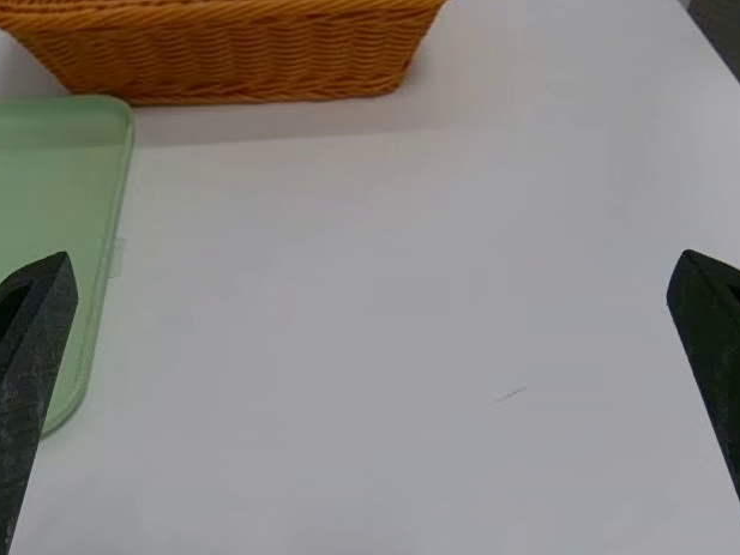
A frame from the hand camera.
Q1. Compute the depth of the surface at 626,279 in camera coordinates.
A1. ~41.1 cm

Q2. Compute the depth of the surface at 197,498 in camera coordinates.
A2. ~31.7 cm

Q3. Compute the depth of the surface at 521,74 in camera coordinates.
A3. ~54.3 cm

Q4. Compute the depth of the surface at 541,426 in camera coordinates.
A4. ~34.8 cm

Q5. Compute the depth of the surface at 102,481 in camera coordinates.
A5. ~32.1 cm

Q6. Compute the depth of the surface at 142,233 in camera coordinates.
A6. ~42.7 cm

